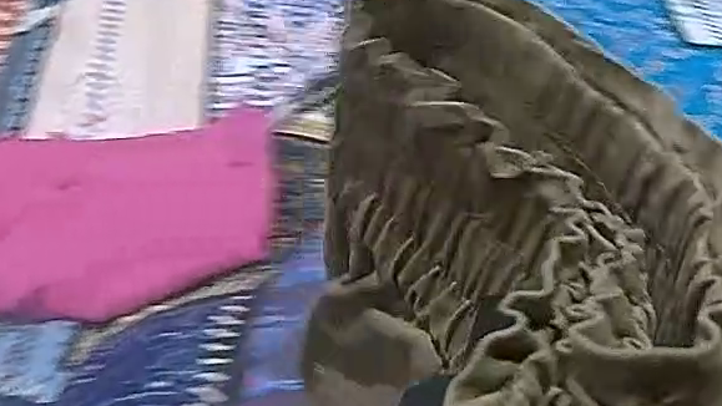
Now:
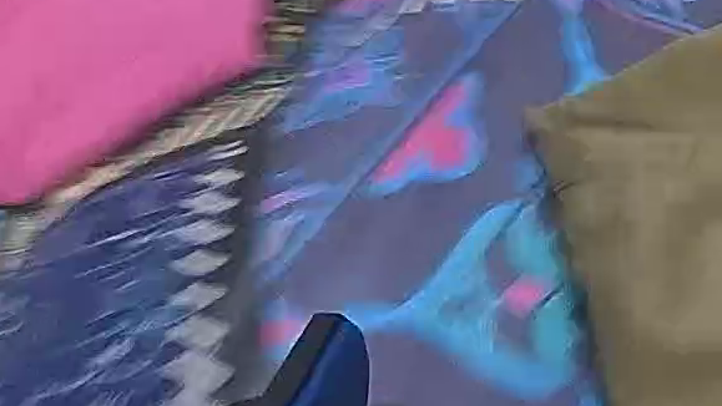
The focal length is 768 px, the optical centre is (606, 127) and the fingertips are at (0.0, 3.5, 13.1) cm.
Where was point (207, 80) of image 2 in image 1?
[228, 264]
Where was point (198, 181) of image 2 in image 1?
[215, 318]
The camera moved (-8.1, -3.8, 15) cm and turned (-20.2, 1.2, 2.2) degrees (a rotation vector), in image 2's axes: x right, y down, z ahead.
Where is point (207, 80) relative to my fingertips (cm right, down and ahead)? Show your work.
Match in image 1: (228, 264)
Lens distortion: too large to triangulate
Depth ≈ 24.1 cm
Right of the camera ≈ -13.9 cm
Down from the camera ≈ -1.6 cm
Offset = (right, down, depth) − fingertips = (-13.9, -1.6, 24.1) − (0.0, 3.5, 13.1) = (-13.9, -5.1, 11.0) cm
Is that point where the fingertips would close? no
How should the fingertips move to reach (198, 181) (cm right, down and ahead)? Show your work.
Match in image 1: (215, 318)
Lens distortion: too large to triangulate
Depth ≈ 19.4 cm
Right of the camera ≈ -11.5 cm
Down from the camera ≈ 1.5 cm
Offset = (right, down, depth) − fingertips = (-11.5, 1.5, 19.4) − (0.0, 3.5, 13.1) = (-11.5, -2.0, 6.3) cm
Is that point where the fingertips would close? no
